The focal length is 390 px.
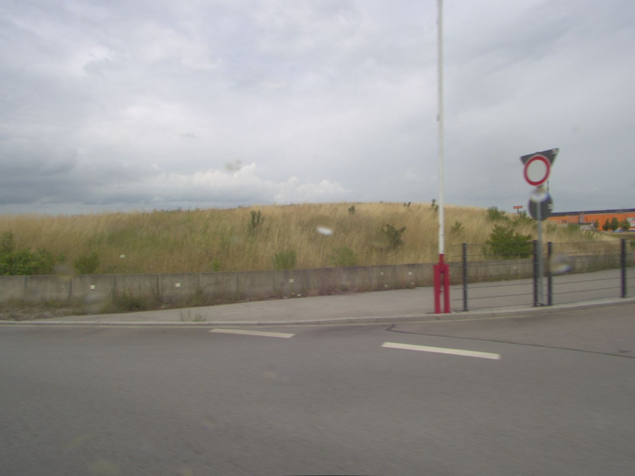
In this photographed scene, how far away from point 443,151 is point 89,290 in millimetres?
8921

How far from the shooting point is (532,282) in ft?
43.1

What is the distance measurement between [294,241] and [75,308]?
8.17m

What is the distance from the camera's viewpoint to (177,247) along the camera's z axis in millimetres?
14775

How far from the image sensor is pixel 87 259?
36.6ft

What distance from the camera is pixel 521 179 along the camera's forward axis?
315 inches

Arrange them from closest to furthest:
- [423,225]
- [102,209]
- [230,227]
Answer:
[230,227]
[102,209]
[423,225]

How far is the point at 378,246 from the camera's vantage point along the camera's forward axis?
16.0m

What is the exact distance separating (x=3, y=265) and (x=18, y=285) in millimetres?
1546

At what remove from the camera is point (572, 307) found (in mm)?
7671

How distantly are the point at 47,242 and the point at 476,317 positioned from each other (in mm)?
14470

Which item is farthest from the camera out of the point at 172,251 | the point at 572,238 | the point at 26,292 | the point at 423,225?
the point at 572,238

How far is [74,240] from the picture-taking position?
1481cm

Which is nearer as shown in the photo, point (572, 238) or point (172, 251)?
point (172, 251)

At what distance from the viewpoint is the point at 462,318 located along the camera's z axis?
7.07 metres

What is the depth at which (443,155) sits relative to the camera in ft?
23.8

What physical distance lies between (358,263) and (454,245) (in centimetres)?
833

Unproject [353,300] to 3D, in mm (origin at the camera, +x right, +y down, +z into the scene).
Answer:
(879, 1487, 9588)

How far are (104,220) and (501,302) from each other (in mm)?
16182

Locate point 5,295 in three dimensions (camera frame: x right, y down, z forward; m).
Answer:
(-7.34, 1.30, 9.34)

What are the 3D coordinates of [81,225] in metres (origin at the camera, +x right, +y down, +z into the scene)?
(-9.35, -0.49, 15.75)

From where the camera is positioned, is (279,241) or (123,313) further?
(279,241)
